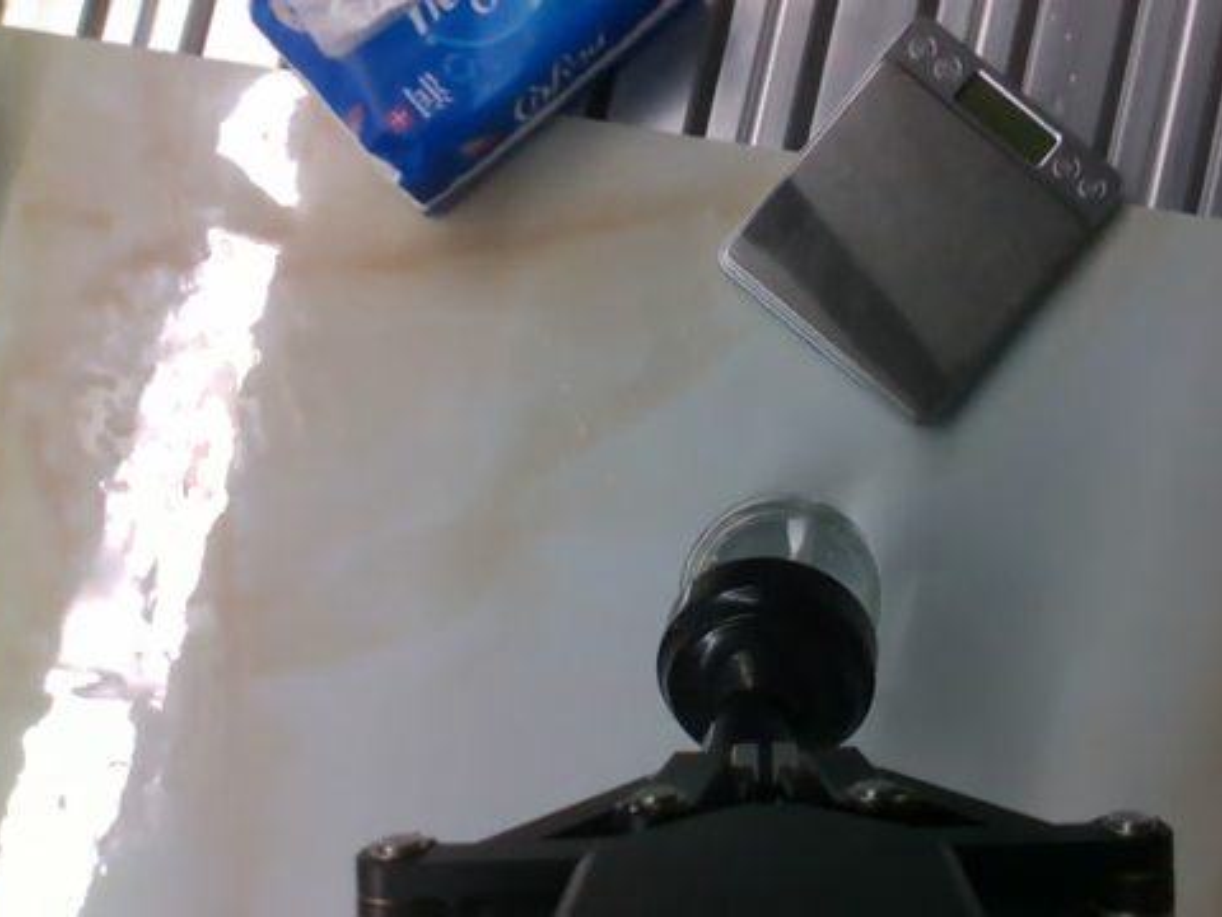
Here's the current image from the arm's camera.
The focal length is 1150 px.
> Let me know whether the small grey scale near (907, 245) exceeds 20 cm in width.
No
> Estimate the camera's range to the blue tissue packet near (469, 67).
Around 41.0 cm
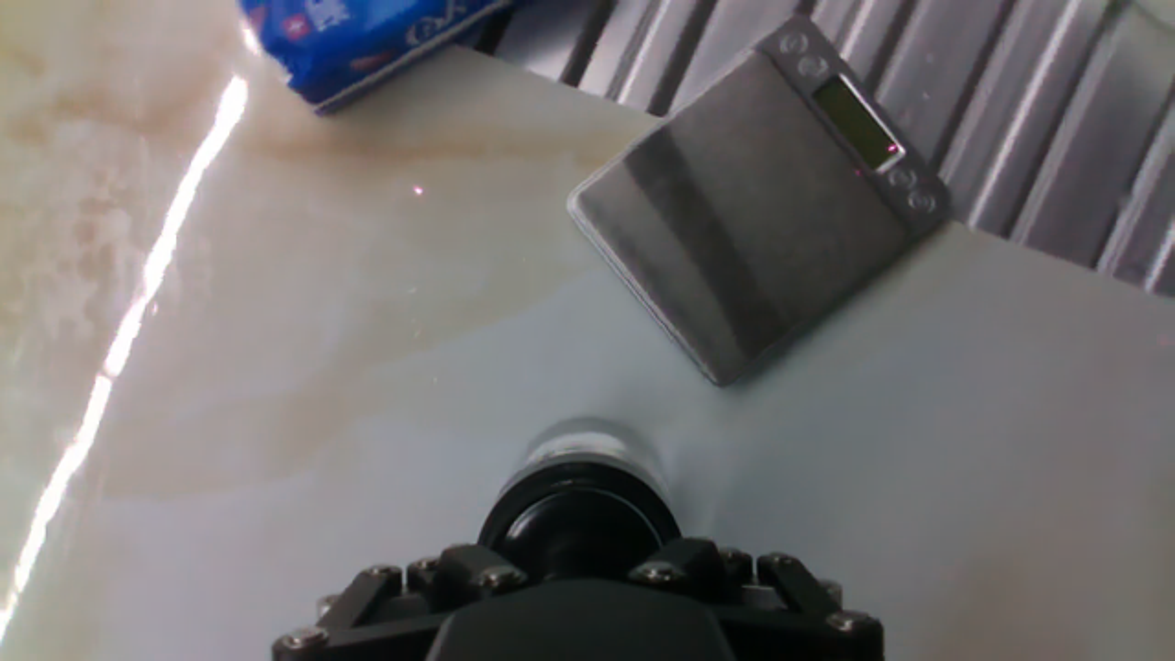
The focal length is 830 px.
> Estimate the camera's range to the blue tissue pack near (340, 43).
Around 31.7 cm
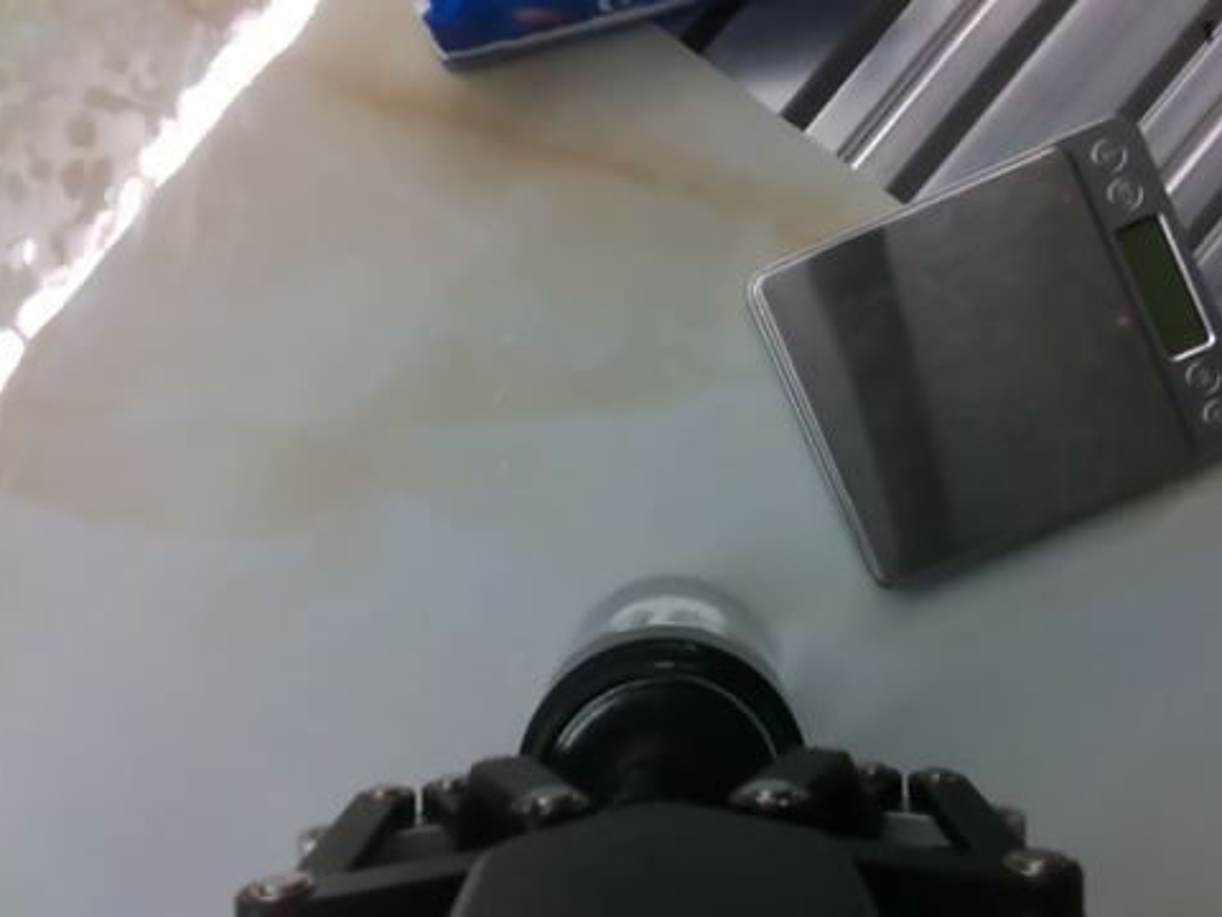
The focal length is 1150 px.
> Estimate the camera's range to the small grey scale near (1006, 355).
Around 34.1 cm
